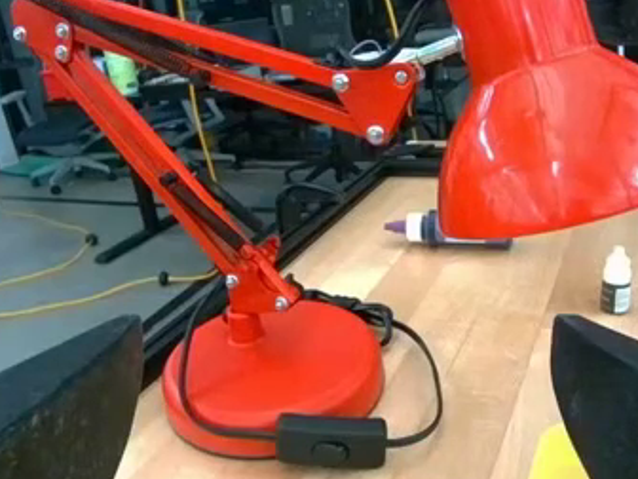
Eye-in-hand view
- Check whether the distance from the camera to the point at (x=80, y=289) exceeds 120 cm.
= yep
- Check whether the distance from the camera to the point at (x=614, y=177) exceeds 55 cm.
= nope
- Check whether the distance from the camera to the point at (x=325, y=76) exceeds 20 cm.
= yep
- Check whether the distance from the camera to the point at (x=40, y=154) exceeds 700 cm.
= nope
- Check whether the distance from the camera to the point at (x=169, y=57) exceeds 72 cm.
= nope
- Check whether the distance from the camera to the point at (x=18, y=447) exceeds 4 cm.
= yep
